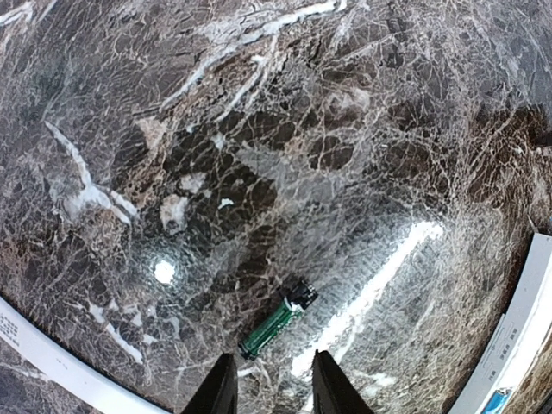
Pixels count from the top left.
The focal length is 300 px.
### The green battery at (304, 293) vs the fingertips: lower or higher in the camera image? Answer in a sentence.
In the camera image, the green battery at (304, 293) appears higher than the fingertips.

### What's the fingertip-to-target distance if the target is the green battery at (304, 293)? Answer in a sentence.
The gap from the gripper tips to the green battery at (304, 293) is around 3.3 centimeters.

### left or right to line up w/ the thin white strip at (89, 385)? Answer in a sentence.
Compared with the jaws, the thin white strip at (89, 385) is off to the left.

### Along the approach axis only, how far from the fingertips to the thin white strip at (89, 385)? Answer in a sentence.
The axial distance from the jaws to the thin white strip at (89, 385) is 0.9 centimeters.

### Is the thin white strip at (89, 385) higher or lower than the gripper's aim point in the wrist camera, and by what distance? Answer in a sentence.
In the eye-in-hand camera, the up/down gap between the gripper's aim and the thin white strip at (89, 385) is 5.2 centimeters down.

